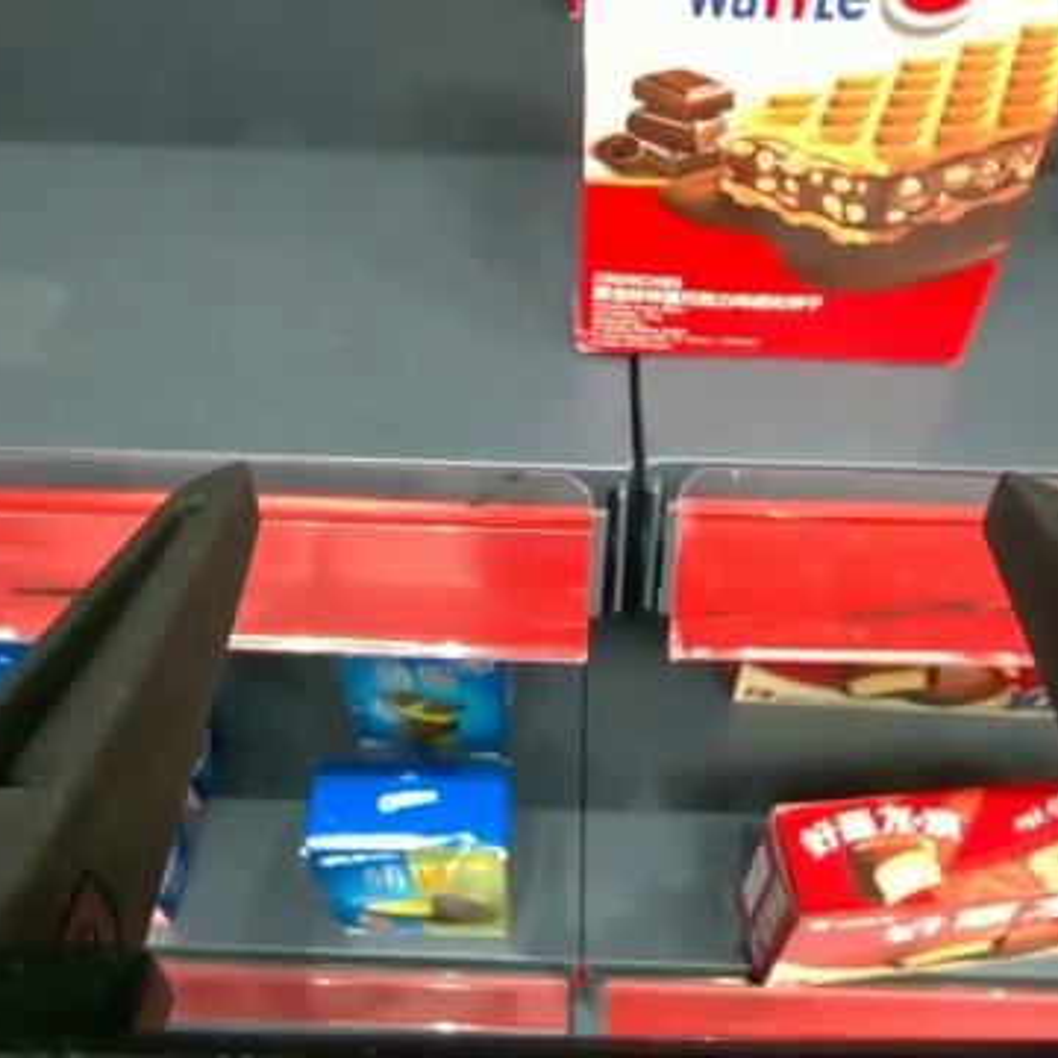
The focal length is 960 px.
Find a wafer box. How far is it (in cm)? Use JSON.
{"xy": [815, 130], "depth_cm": 19.9}
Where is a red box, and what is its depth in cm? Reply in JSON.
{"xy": [900, 883], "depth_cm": 46.0}
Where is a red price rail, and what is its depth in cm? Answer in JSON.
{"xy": [451, 571], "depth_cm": 22.6}
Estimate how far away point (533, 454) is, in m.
0.226
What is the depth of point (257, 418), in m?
0.234
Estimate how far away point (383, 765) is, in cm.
47.2
